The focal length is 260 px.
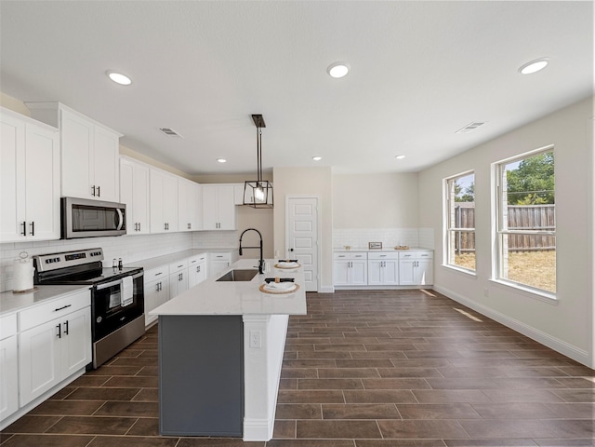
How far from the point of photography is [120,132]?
10.6 feet

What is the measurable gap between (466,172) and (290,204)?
3234mm

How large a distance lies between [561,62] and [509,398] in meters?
2.66

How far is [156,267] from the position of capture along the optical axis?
3.73 meters

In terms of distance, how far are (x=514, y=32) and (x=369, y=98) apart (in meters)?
1.06

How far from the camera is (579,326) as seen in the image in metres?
2.58

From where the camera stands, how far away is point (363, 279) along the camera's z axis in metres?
5.53

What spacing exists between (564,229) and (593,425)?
1.80 meters

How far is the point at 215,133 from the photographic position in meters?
3.32

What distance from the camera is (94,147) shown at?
9.21 ft

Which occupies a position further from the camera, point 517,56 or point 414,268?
point 414,268

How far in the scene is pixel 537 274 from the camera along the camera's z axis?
3.16m

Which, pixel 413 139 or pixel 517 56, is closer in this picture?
pixel 517 56

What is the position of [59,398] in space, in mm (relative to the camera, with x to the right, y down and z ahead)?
(-2007, 1467, 2146)

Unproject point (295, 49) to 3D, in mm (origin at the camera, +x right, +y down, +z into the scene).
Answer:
(-16, -1179, 1733)

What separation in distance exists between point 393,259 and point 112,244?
5101 mm

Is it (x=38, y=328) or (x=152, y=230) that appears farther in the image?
(x=152, y=230)

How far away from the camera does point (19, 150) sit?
2.10 m

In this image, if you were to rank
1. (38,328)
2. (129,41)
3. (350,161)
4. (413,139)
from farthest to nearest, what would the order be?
(350,161), (413,139), (38,328), (129,41)

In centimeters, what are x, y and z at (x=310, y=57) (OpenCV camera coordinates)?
(9, -118, 181)

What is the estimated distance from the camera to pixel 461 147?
13.3 ft

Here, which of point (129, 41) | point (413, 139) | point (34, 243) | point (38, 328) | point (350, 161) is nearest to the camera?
point (129, 41)

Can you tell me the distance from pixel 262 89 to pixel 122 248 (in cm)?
317
